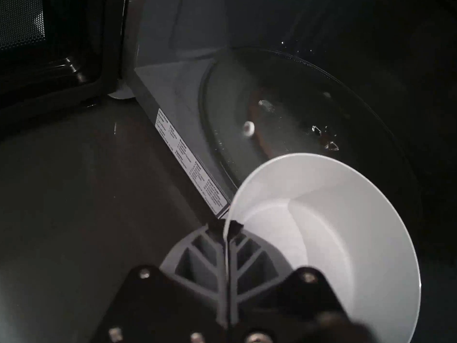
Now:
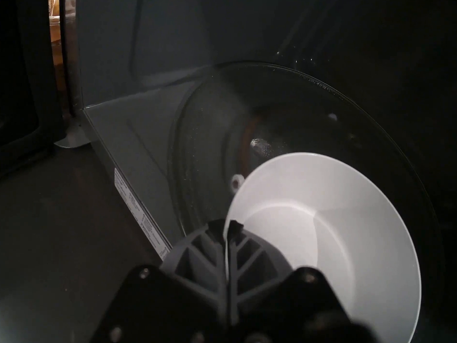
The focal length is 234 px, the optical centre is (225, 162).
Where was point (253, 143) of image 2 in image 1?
[260, 102]
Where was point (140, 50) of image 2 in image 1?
[179, 28]
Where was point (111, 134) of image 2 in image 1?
[155, 88]
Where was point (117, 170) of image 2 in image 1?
[160, 111]
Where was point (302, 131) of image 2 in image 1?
[299, 101]
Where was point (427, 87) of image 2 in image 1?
[408, 72]
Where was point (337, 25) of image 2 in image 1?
[332, 21]
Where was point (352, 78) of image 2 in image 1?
[345, 65]
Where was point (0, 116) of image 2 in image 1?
[76, 63]
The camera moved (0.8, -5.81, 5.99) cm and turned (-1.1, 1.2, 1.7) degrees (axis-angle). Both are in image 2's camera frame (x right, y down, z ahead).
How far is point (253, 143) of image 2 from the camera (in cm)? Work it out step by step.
Same point in image 1: (260, 102)
Lens distortion: small
With the camera's turn undone = (260, 102) rotated by (1.1, -1.2, -1.7) degrees = (253, 96)
Disparity in y = 96 − 143 = -47 px
Pixels from centre = 96 − 162 = -66 px
Depth = (focal length × move down − pixels from centre × move ahead) / disparity = (234 × (-5.81) − (-66) × 5.99) / (-47) = (-1359.54 − (-395.34)) / (-47) = -964.2 / (-47) = 20.5 cm
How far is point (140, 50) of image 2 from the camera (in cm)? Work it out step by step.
Same point in image 1: (179, 28)
Lens distortion: too large to triangulate
Depth by eye ≈ 17.6 cm
